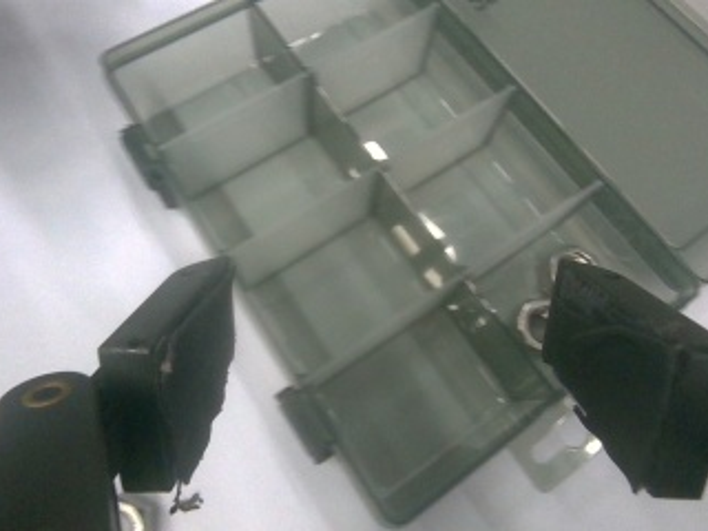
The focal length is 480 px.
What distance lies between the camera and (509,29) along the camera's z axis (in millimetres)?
242

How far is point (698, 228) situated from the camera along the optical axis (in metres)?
0.211

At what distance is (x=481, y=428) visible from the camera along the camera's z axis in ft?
0.600

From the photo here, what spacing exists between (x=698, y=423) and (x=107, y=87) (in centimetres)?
25.3

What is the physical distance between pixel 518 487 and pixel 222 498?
0.357 ft

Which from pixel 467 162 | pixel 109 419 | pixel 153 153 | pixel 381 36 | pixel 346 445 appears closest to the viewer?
pixel 109 419

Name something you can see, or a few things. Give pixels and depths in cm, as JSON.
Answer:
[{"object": "box", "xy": [361, 222], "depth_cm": 20.6}, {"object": "small metal nut", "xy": [529, 317], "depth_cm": 19.7}]

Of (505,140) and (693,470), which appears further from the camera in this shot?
(505,140)

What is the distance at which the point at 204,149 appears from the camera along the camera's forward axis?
0.598 ft

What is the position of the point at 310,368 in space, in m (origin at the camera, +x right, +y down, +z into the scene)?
(-0.017, 0.040, 0.187)

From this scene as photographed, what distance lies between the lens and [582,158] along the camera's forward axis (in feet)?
0.582

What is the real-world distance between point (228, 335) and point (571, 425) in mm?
114

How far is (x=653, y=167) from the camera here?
0.723ft

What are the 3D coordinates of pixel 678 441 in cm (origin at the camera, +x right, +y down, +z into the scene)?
(4.6, 2.5, 6.9)

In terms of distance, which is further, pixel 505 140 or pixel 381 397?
pixel 505 140

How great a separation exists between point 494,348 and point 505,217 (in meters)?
0.066

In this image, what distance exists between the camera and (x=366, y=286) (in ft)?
0.651

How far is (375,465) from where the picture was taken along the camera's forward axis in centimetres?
17.7
